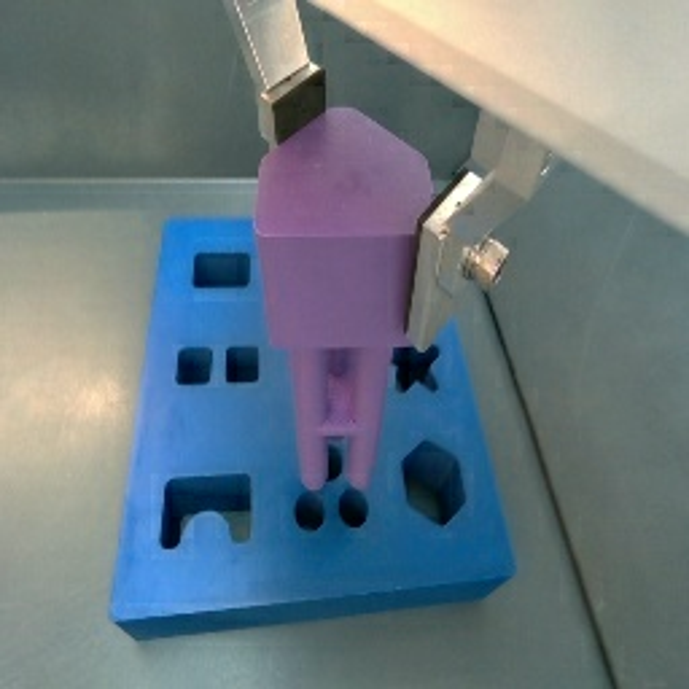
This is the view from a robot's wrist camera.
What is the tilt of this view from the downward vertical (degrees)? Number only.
37

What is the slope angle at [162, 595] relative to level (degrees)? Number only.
0

